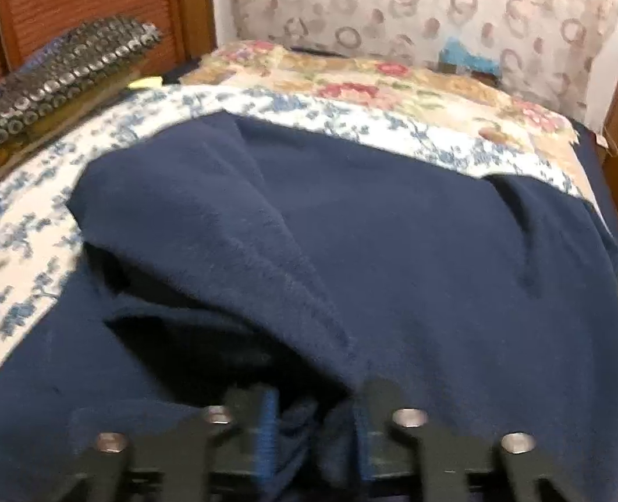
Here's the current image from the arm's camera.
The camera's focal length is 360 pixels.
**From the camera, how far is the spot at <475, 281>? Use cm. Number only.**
16.8

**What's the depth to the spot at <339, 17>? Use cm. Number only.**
172.2

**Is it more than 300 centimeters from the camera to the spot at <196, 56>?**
no

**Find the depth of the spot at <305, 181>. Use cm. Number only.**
22.9

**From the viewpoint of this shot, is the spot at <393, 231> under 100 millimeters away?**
no

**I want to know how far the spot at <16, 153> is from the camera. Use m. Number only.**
0.287

